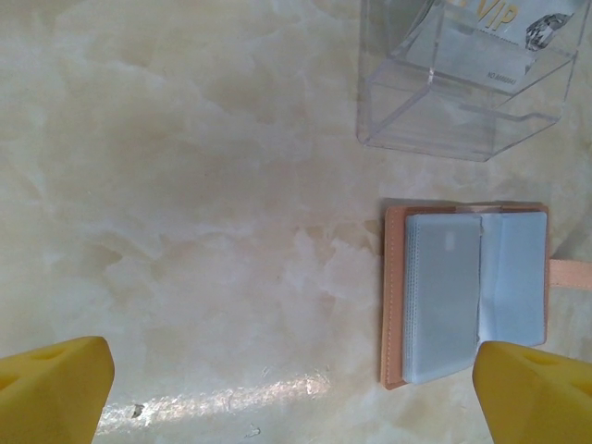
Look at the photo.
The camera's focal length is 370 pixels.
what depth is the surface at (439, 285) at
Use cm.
20.9 centimetres
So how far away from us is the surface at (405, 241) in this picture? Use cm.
20.2 centimetres
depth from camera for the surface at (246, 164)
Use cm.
16.8 centimetres
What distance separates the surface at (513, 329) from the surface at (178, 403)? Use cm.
22.3 centimetres
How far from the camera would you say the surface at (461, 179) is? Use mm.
233 millimetres
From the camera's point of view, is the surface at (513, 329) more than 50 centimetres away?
no
